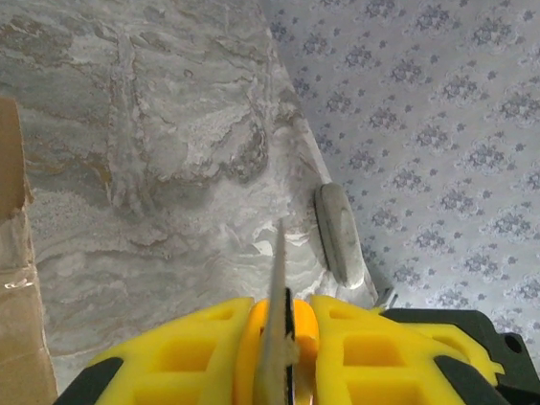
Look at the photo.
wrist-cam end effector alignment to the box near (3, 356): Left 8.5cm and down 3.0cm
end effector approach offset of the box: 1.1cm
